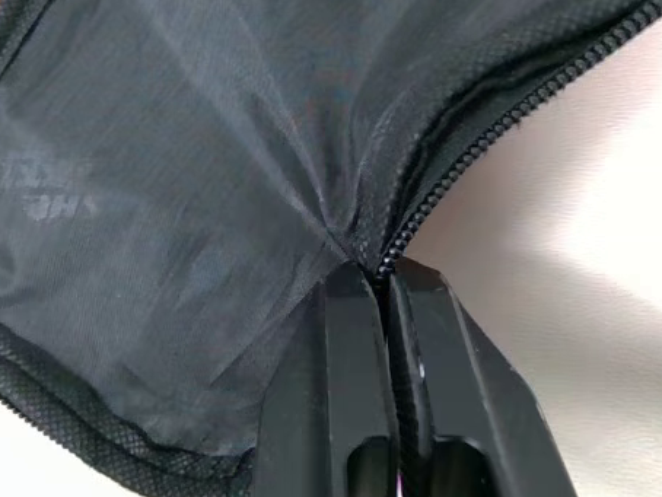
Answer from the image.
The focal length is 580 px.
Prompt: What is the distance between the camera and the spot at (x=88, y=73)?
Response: That's 5.2in.

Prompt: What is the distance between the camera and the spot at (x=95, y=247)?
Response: That's 4.9in.

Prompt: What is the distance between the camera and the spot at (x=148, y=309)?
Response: That's 4.6in.

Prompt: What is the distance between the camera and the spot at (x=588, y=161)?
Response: That's 4.5in.

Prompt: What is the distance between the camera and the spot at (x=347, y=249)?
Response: That's 4.0in.

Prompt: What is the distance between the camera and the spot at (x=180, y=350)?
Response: That's 4.6in.

